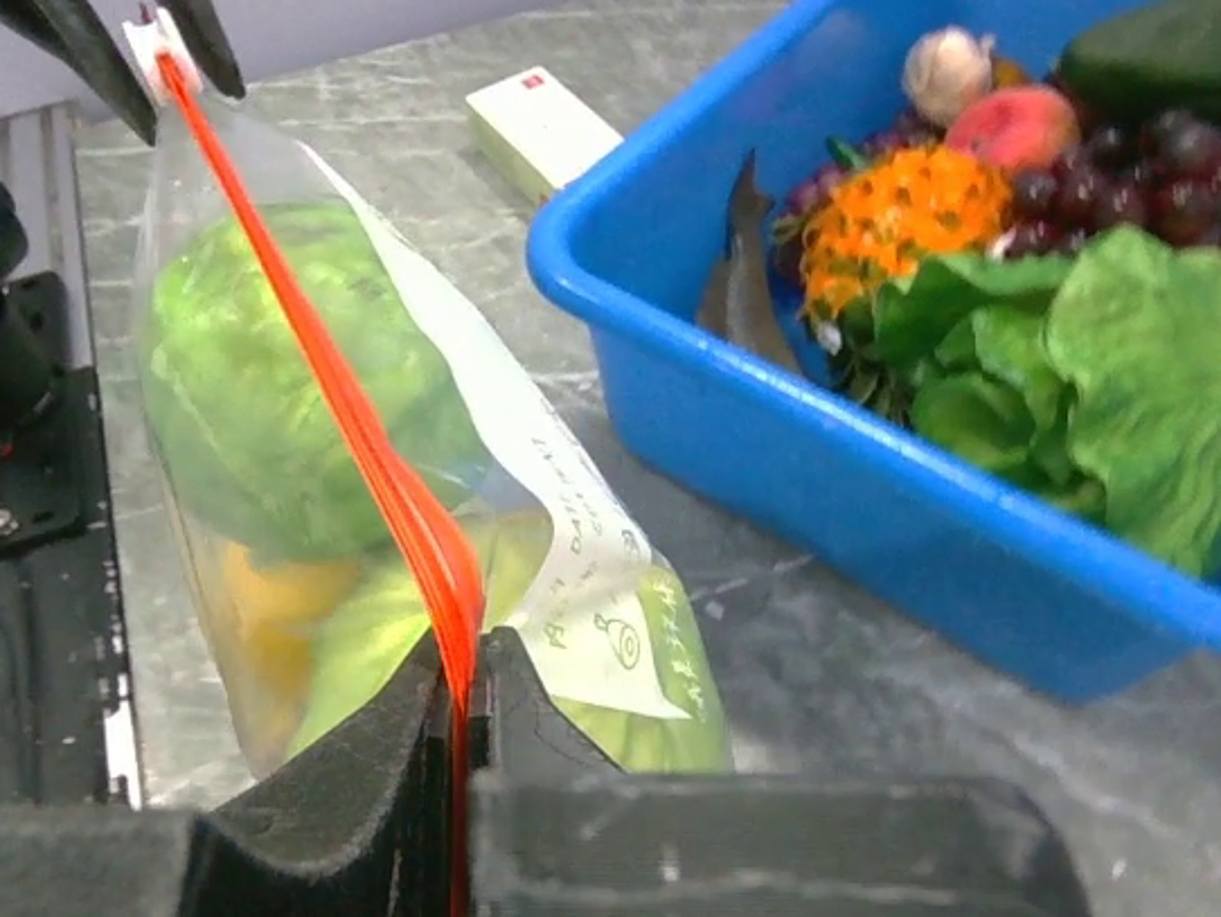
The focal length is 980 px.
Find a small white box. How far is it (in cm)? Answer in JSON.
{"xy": [544, 127], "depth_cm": 58.4}
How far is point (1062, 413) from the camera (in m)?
0.317
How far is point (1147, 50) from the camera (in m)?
0.405
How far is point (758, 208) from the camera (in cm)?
50.5
